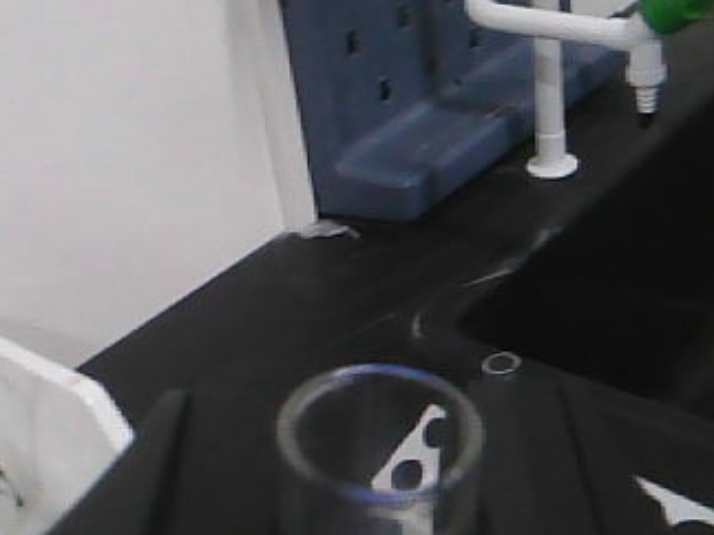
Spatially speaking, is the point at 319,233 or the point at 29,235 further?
the point at 319,233

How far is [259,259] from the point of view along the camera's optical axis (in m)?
0.899

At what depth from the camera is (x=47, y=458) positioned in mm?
620

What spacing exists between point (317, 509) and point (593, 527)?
24 mm

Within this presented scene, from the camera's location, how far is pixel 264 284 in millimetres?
862

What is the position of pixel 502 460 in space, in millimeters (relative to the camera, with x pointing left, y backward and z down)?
(-14, -105, 18)

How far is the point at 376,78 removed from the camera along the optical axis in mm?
935

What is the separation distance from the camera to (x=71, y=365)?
0.797 metres

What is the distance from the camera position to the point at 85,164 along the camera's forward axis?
0.762 metres

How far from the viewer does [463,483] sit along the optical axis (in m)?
0.100

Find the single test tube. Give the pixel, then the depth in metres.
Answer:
[376, 485], 0.102 metres

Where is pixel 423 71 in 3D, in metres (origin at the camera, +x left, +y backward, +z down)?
(-0.061, -0.983, -0.179)

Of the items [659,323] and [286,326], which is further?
[659,323]

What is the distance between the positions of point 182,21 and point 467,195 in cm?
29.0

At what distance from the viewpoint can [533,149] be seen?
98.6cm

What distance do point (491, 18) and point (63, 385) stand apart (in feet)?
1.312

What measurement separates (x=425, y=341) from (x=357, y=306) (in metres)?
0.073

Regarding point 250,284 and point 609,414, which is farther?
point 250,284
